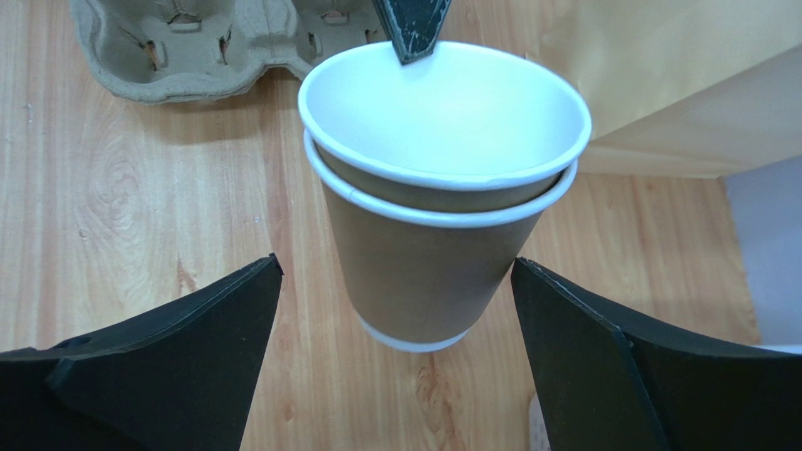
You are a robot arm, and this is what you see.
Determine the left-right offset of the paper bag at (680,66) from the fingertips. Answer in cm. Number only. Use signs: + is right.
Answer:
16.1
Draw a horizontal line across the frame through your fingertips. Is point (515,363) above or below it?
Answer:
below
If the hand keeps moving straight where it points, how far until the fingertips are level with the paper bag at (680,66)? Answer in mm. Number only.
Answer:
130
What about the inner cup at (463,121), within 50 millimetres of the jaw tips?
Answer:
no
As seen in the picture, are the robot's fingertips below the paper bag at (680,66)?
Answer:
yes
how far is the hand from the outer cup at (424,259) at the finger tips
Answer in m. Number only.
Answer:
0.035
